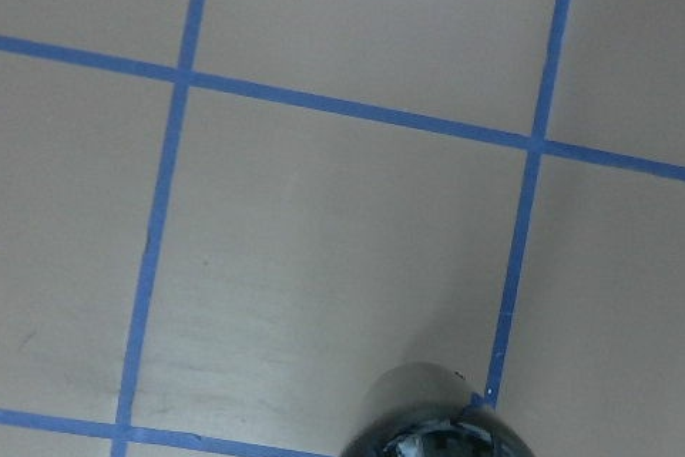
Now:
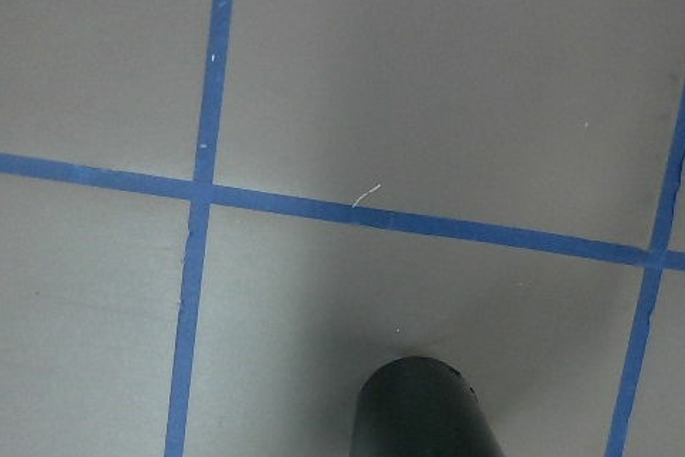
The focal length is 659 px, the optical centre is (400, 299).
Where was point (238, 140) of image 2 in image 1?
hidden
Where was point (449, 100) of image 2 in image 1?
[654, 422]
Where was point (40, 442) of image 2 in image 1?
out of view
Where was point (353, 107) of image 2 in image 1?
[586, 426]
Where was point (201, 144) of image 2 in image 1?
hidden
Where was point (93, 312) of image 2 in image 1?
out of view
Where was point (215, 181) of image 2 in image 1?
out of view
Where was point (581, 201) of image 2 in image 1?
out of view
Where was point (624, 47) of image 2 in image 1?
out of view
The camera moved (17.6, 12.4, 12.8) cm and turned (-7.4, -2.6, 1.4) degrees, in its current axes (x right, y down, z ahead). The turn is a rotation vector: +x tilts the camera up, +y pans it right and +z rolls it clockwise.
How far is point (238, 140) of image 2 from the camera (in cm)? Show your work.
In image 1: hidden, so can't triangulate
Depth ≈ 33.6 cm
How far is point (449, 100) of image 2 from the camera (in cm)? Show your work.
In image 1: (654, 422)
Lens distortion: small
With the camera's turn undone = (654, 422) rotated by (7.4, 2.6, -1.4) degrees = (687, 330)
Shift in x = 687 − 449 = 238 px
Pixels from centre = 687 − 400 = 287 px
Depth = (focal length × move right − pixels from centre × move ahead) / shift = (659 × 17.6 − 287 × 12.8) / 238 = (11598.4 − 3673.6) / 238 = 7924.8 / 238 = 33.3 cm
